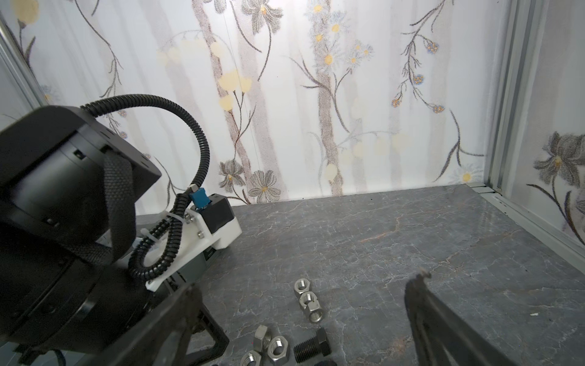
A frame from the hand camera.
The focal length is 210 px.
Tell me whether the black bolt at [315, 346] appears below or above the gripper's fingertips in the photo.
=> below
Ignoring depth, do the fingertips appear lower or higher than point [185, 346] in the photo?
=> higher
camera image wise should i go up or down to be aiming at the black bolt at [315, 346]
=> down
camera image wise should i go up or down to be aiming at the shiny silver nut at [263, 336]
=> down
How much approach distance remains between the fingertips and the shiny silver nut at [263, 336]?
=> 3.2 inches
